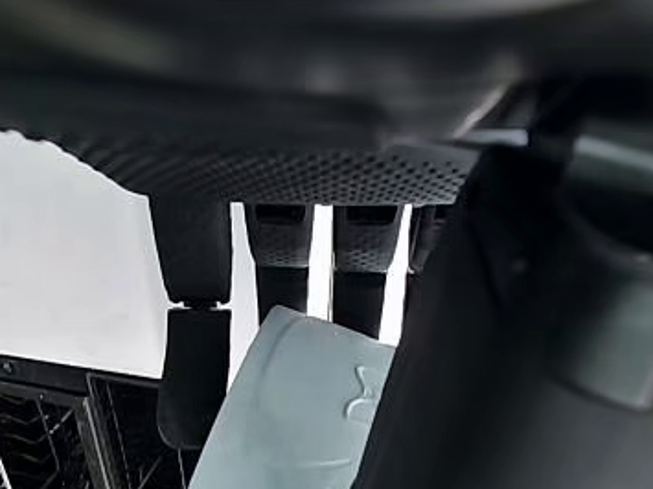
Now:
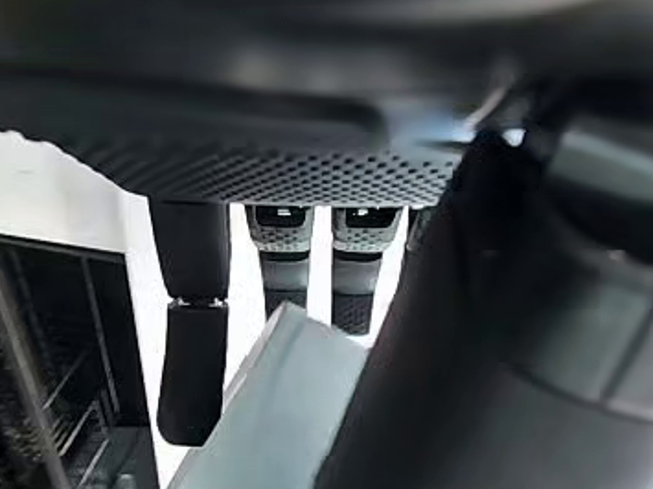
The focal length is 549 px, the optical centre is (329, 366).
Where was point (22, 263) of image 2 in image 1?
[117, 397]
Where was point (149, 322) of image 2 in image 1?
hidden
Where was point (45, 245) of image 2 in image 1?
[140, 381]
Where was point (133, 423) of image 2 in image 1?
out of view
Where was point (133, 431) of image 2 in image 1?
out of view
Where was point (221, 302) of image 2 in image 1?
on the gripper
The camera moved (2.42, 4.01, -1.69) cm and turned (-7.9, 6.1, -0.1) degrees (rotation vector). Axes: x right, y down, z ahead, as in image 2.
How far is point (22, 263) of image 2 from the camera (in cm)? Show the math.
Match in image 1: (117, 397)
Lens distortion: small
With the camera's turn undone = (117, 397) rotated by (7.9, -6.1, 0.1) degrees = (46, 320)
Parallax in y = 320 − 263 = 57 px
Pixels from centre = 320 − 366 = -46 px
Depth = (focal length × move down − pixels from centre × move ahead) ÷ parallax = (549 × 4.01 − (-46) × (-1.69)) ÷ 57 = (2201.49 − 77.74) ÷ 57 = 2123.75 ÷ 57 = 37.3 cm
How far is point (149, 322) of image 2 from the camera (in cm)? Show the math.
Match in image 1: hidden, so can't triangulate
Depth by eye ≈ 34.0 cm
